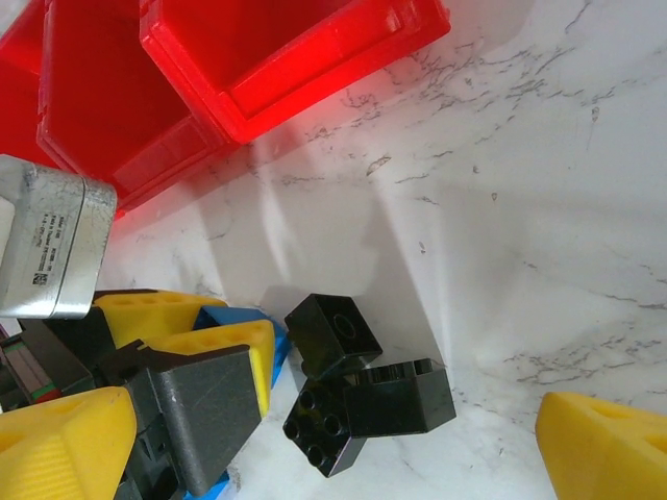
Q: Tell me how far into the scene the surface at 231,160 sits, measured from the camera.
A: The camera is 0.268 m from the surface at 231,160.
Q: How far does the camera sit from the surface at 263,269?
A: The depth is 0.238 m.
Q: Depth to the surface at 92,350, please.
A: Roughly 0.169 m.
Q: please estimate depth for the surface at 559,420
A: Somewhere near 0.085 m.
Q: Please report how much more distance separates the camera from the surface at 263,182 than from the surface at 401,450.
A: That's about 0.073 m.
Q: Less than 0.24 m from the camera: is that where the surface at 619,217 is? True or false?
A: true
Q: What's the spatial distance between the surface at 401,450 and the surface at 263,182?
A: Close to 0.163 m.
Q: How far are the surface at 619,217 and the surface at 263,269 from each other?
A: The distance is about 0.171 m.
